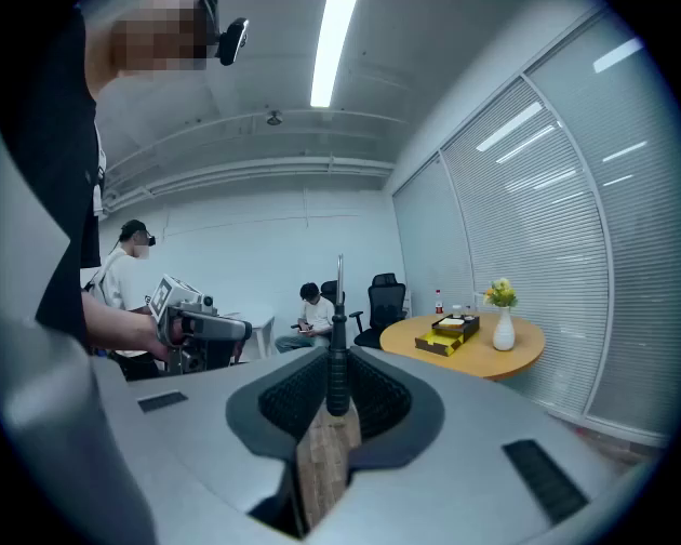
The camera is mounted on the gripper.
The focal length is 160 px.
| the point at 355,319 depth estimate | 2.4m |
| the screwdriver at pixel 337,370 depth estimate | 0.1m |
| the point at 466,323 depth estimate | 0.8m |
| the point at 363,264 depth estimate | 2.5m |
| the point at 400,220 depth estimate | 2.3m |
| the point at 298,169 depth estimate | 2.0m |
